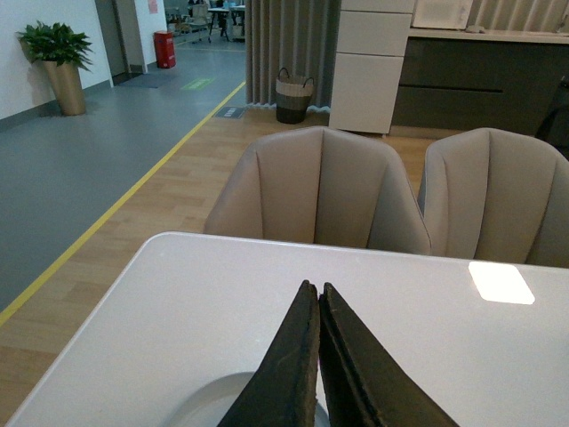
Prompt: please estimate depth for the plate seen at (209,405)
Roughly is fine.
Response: Close to 42cm.

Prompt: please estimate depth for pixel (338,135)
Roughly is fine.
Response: Close to 78cm.

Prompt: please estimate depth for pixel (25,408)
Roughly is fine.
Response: Close to 43cm.

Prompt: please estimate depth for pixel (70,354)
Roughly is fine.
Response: Close to 49cm.

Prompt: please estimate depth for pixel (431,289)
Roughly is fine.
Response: Close to 62cm.

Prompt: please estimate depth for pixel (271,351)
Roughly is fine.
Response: Close to 7cm.

